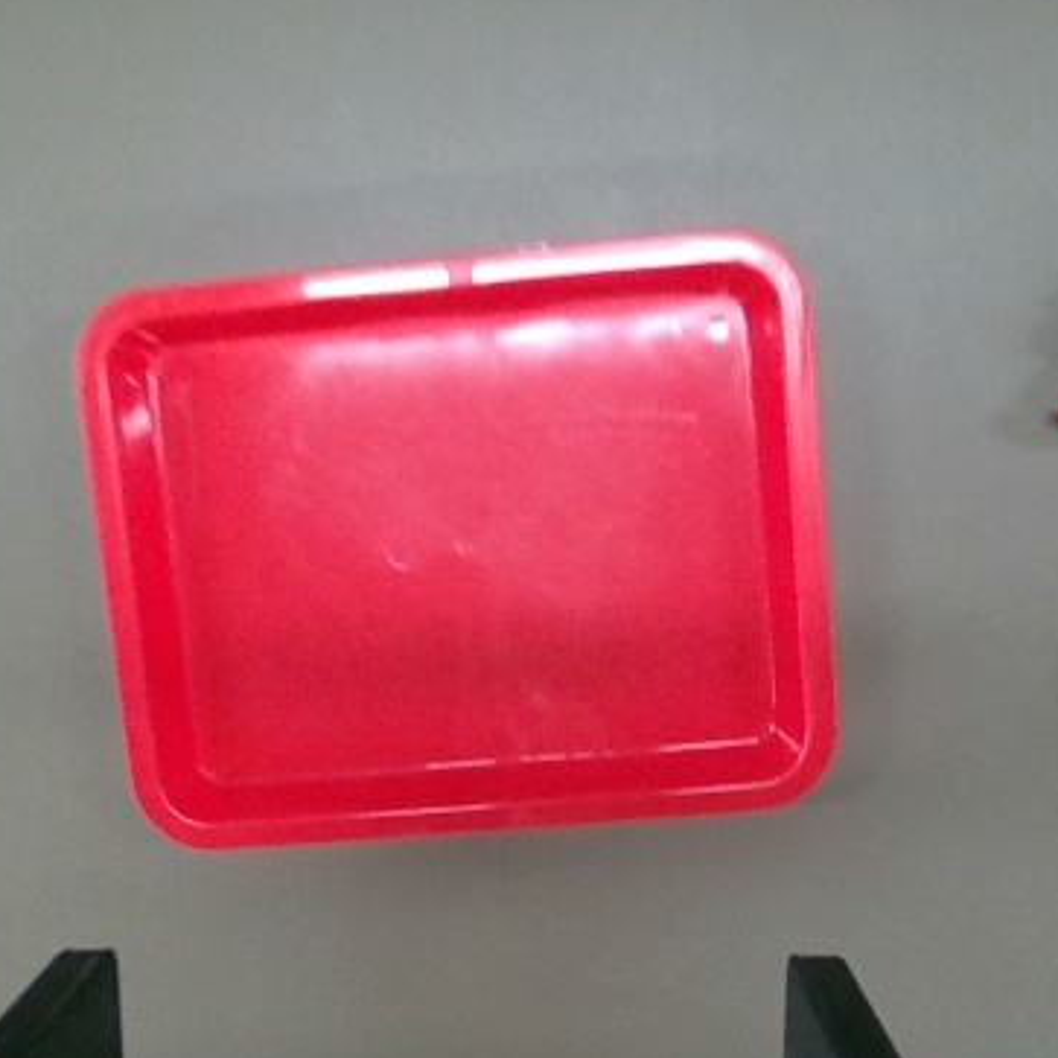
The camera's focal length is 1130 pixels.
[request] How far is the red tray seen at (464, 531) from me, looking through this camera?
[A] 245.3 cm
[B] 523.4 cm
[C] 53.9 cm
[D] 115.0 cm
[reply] C
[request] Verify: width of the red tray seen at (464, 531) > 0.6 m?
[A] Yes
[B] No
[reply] B
